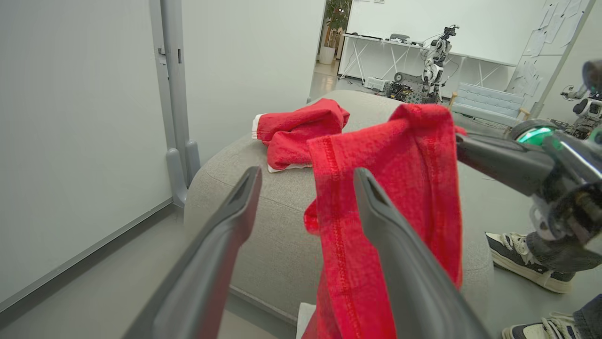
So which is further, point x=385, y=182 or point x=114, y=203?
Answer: point x=114, y=203
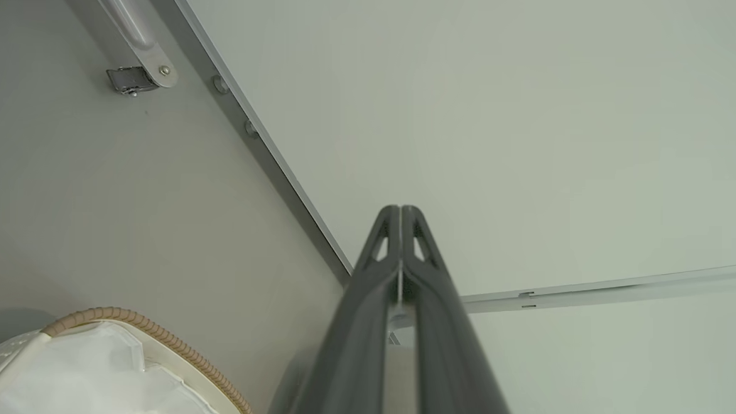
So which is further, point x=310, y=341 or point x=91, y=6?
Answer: point x=310, y=341
